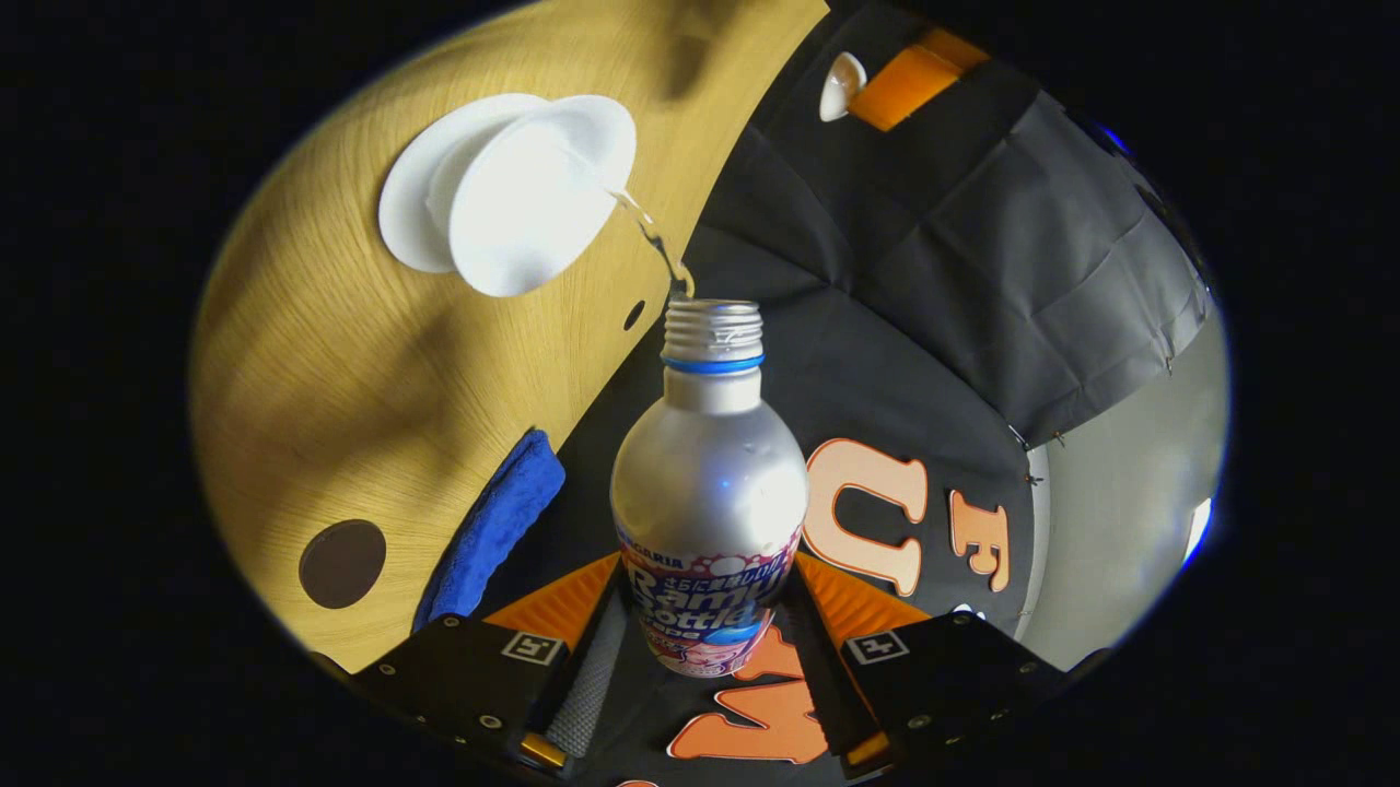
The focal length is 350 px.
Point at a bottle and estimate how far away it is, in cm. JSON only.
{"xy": [709, 503], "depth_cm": 8.3}
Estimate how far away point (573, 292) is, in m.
0.30
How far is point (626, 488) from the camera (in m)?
0.09
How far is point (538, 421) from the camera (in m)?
0.39
